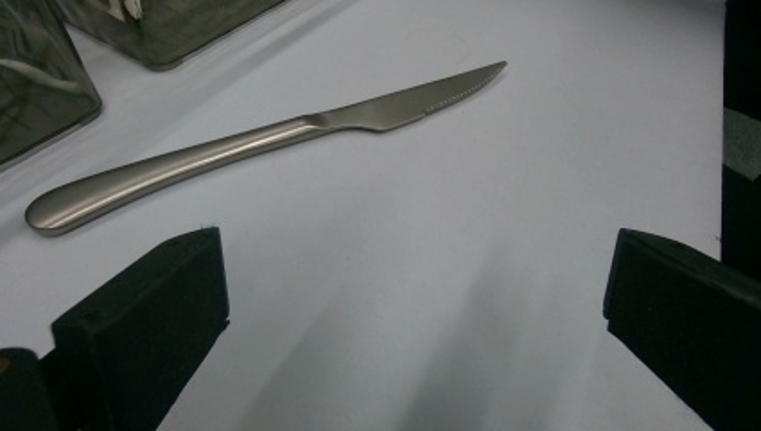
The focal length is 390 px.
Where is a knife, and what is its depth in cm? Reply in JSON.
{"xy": [225, 153], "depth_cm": 16.2}
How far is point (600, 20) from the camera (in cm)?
28.7
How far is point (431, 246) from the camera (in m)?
0.151
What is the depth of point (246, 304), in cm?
12.9
